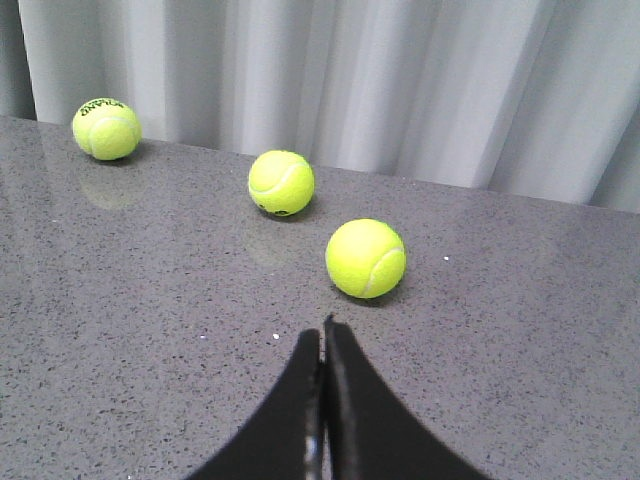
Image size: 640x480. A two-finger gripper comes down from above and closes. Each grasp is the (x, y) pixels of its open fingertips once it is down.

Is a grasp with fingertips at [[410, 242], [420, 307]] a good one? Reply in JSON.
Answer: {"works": false, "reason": "slips"}

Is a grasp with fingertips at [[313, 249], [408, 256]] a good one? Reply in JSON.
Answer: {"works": true}

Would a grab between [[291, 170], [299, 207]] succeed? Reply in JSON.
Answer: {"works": true}

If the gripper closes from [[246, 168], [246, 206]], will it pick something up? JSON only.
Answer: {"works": false, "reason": "slips"}

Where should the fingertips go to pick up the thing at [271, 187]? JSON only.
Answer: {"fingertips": [[238, 181], [322, 190]]}

